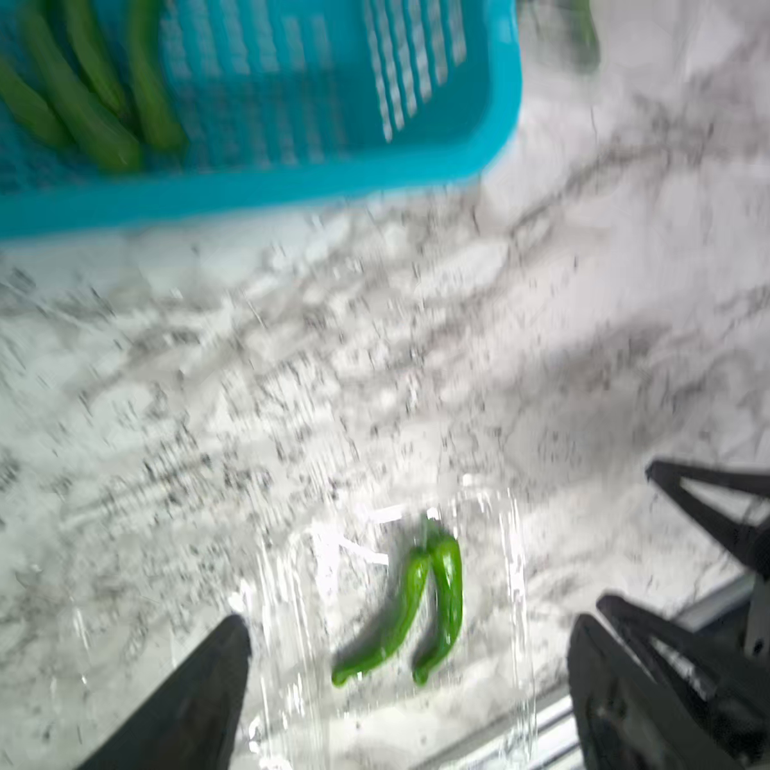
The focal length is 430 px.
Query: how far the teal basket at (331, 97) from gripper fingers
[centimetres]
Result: around 24.8 centimetres
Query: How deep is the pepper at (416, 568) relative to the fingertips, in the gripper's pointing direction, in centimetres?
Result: around 13.4 centimetres
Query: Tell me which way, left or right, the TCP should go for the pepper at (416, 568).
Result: right
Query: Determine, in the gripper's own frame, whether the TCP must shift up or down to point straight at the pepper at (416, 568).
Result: down
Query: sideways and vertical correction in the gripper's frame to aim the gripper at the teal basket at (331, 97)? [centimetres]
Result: left by 3.6 centimetres; up by 11.6 centimetres
